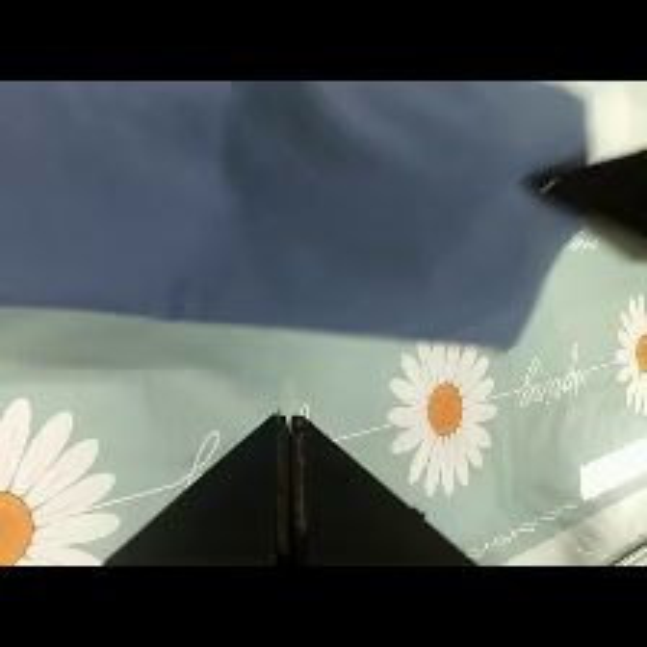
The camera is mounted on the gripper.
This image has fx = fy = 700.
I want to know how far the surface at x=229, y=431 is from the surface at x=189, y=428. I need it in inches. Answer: From the surface at x=229, y=431 to the surface at x=189, y=428 it is 1.0 inches.
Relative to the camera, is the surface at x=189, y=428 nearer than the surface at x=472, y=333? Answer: yep
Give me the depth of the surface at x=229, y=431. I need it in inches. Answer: From where the picture was taken, the surface at x=229, y=431 is about 15.3 inches away.
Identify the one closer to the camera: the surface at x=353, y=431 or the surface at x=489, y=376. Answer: Looking at the surface at x=353, y=431 and the surface at x=489, y=376, the camera sits closer to the surface at x=353, y=431.
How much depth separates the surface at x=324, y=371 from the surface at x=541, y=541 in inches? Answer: The extra depth of the surface at x=541, y=541 over the surface at x=324, y=371 is 5.8 inches.
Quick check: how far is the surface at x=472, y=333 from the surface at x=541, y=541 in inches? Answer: distance from the surface at x=472, y=333 to the surface at x=541, y=541 is roughly 7.7 inches
